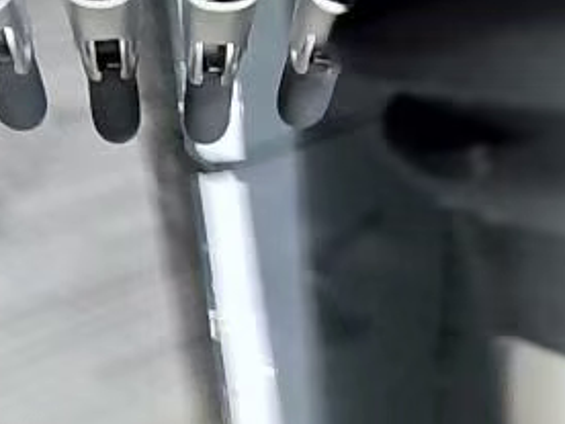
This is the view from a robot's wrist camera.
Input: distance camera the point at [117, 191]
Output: It's 0.695 metres away.
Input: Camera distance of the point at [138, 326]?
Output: 0.759 metres, roughly.
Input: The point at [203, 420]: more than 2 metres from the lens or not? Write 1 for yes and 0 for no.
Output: 0
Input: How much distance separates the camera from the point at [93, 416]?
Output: Roughly 0.756 metres.
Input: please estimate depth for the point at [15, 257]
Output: 0.646 metres.
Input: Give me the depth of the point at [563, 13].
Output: The point at [563, 13] sits about 0.052 metres away.
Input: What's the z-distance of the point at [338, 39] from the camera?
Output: 0.074 metres.
